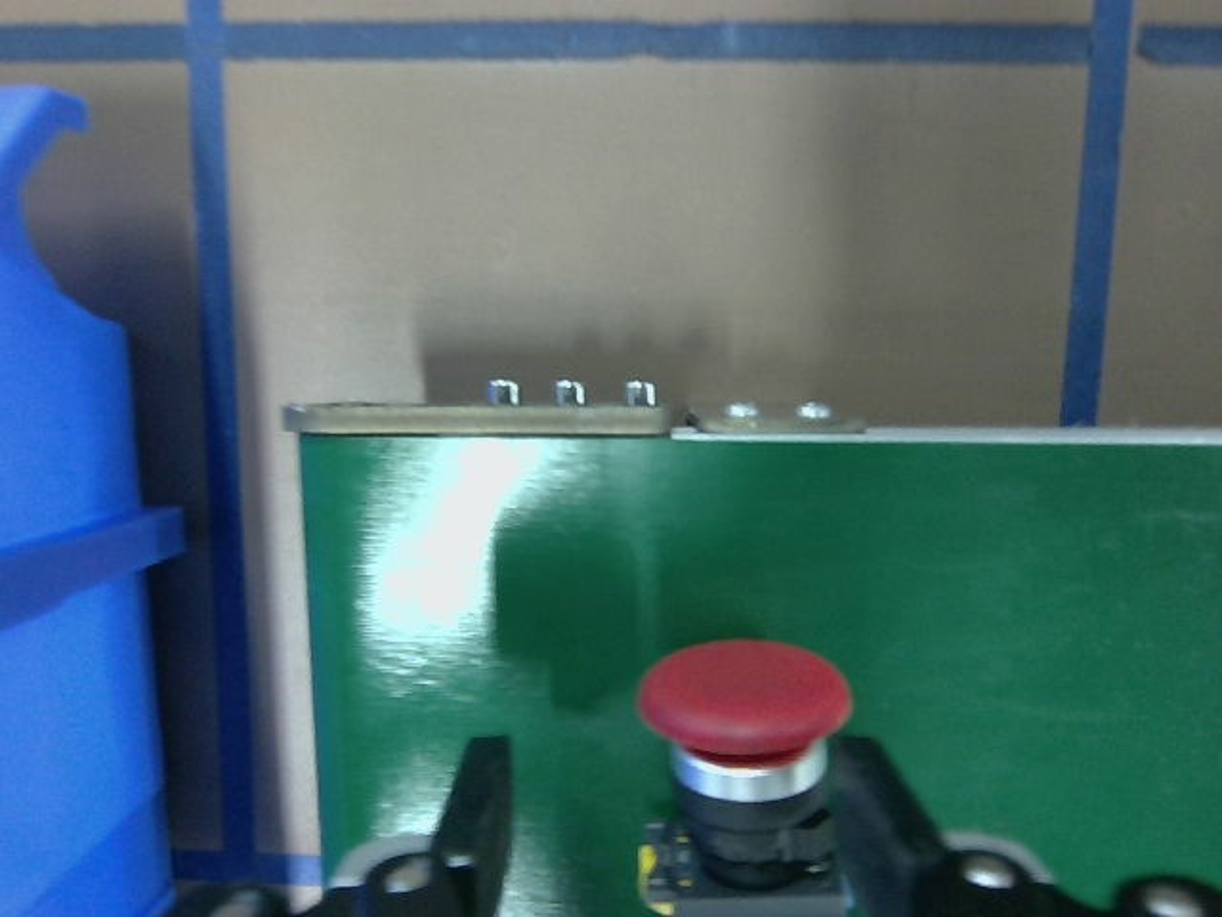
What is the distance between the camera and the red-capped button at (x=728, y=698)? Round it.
17 cm.
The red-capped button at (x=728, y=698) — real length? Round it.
4 cm.
